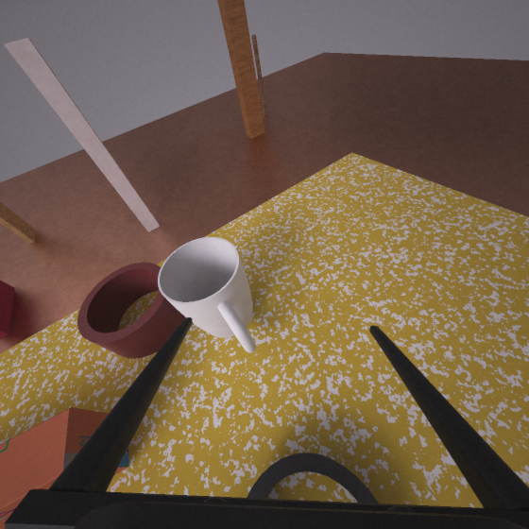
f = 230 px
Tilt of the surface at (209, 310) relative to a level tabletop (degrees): 89
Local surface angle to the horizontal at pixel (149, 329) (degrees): 90
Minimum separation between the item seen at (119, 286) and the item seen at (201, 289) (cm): 1.6
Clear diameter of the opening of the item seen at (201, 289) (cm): 6.8
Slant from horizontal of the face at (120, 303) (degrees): 90
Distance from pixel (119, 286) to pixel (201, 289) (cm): 10.2
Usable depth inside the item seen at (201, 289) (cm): 8.2
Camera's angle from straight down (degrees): 40
